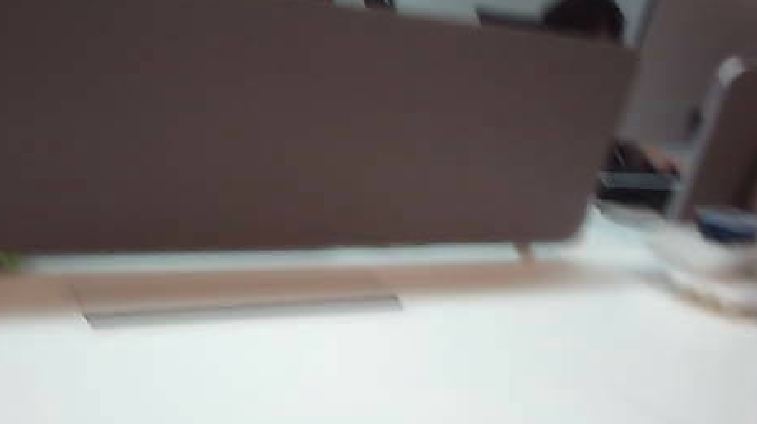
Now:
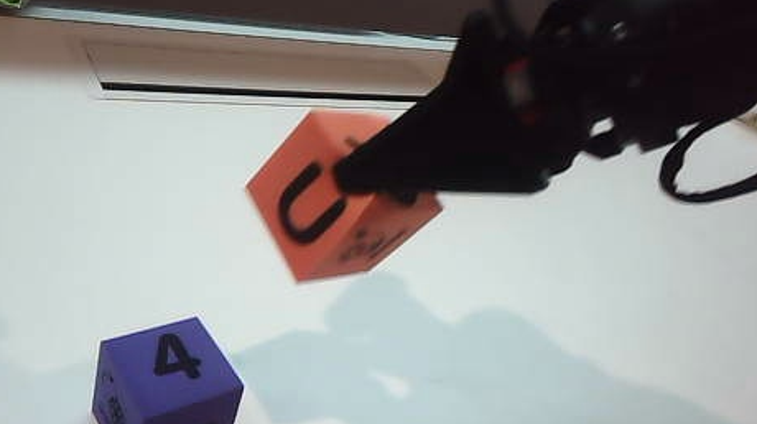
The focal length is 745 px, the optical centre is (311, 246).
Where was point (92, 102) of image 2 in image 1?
[81, 335]
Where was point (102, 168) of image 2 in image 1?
[85, 392]
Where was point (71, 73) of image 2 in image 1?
[61, 311]
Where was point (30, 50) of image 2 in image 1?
[26, 295]
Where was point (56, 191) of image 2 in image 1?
[43, 416]
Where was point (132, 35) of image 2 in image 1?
[116, 273]
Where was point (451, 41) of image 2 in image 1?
[405, 251]
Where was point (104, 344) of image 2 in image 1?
out of view
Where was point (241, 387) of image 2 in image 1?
out of view
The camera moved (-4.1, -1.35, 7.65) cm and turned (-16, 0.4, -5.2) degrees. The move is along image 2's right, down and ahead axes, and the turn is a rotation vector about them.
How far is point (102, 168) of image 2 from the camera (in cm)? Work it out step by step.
Match in image 1: (85, 392)
Lens distortion: small
Without the rotation = (85, 392) rotated by (16, -0.4, 5.2) degrees = (79, 161)
Parallax in x = 79 − 102 = -23 px
Pixels from centre = 79 − 311 = -232 px
Depth = (focal length × move right − pixels from centre × move ahead) ÷ parallax = (745 × (-4.1) − (-232) × 7.65) ÷ (-23) = (-3054.5 − (-1774.8)) ÷ (-23) = -1279.7 ÷ (-23) = 55.6 cm
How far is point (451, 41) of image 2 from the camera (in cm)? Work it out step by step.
Match in image 1: (405, 251)
Lens distortion: small
Without the rotation = (405, 251) rotated by (16, -0.4, 5.2) degrees = (412, 47)
Parallax in x = 412 − 451 = -39 px
Pixels from centre = 412 − 311 = 101 px
Depth = (focal length × move right − pixels from centre × move ahead) ÷ parallax = (745 × (-4.1) − 101 × 7.65) ÷ (-39) = (-3054.5 − 772.65) ÷ (-39) = -3827.15 ÷ (-39) = 98.1 cm
